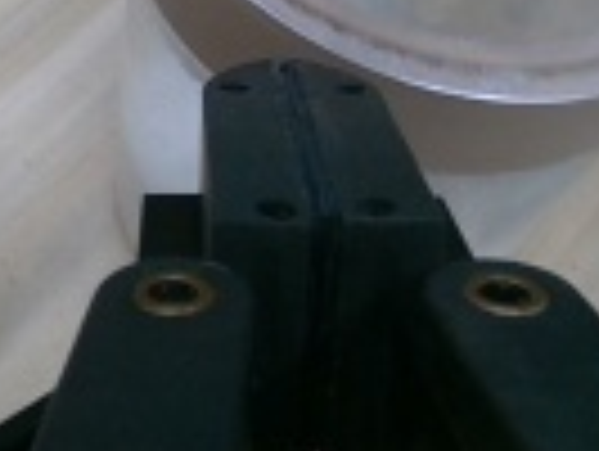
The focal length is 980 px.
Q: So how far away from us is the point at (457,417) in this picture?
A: Depth: 7.1cm.
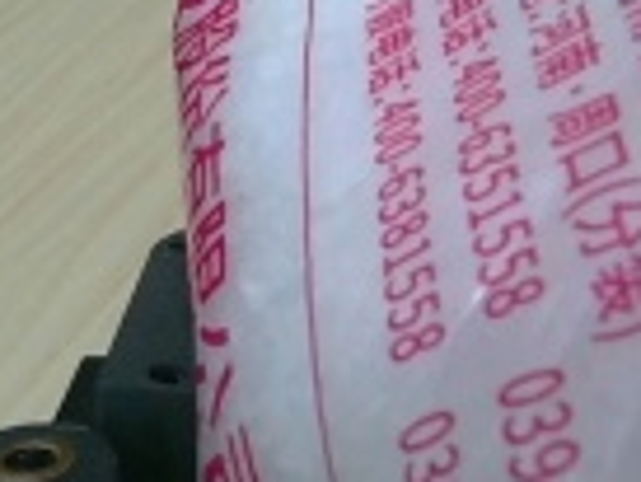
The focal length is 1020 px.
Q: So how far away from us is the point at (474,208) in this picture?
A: Depth: 6.2cm.
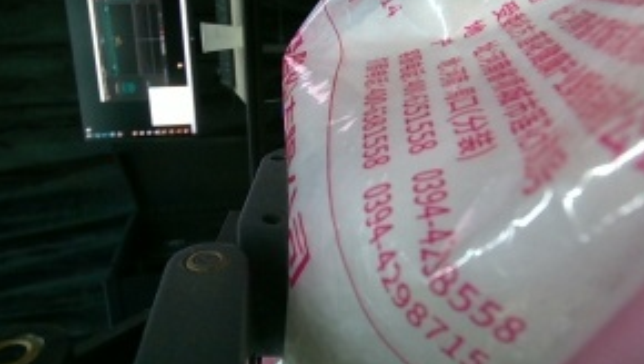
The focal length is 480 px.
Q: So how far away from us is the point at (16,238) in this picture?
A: Depth: 221.7cm.
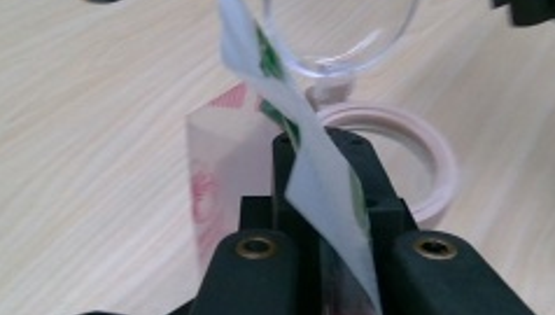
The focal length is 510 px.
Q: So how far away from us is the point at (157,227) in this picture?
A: Depth: 31.6cm.
